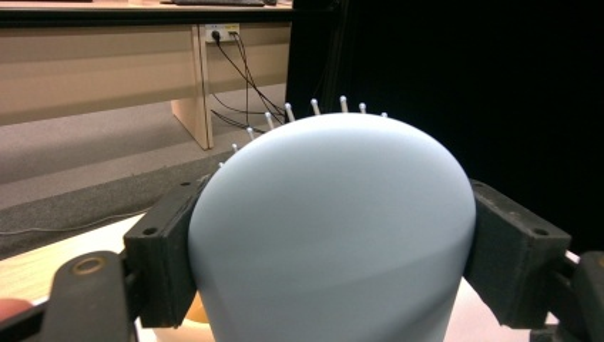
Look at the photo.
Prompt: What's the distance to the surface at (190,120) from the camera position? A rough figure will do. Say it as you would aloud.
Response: one hundred eighty-eight centimetres

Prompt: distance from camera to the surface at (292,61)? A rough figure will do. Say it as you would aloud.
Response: one hundred thirty-nine centimetres

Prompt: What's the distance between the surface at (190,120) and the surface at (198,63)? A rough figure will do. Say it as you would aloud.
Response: forty-five centimetres

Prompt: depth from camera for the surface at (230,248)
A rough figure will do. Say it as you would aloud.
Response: seven centimetres

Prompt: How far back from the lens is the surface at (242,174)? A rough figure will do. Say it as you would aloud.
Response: seven centimetres

